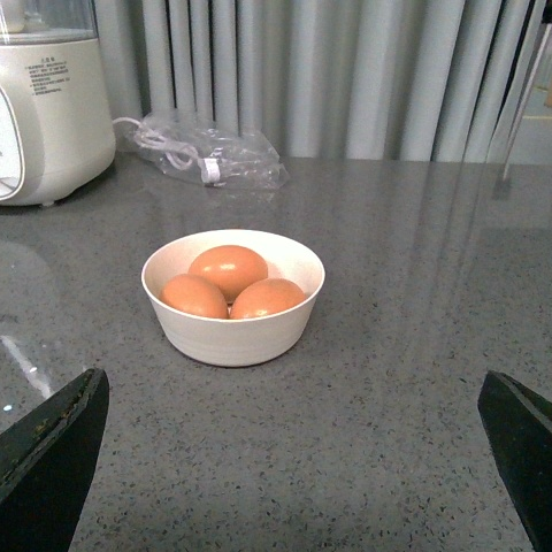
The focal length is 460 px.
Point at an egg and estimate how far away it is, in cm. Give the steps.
Pixel: (269, 296)
Edges: (233, 305), (300, 288)
Span in pixels = √((300 − 233)² + (305 − 288)²) = 69 px
True span ≈ 4.4 cm
Depth = focal length × true span / span in pixels = 460 × 4.4 / 69 = 29.3 cm
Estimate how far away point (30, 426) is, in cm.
7.9
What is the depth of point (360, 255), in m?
0.42
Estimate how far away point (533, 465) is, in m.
0.08
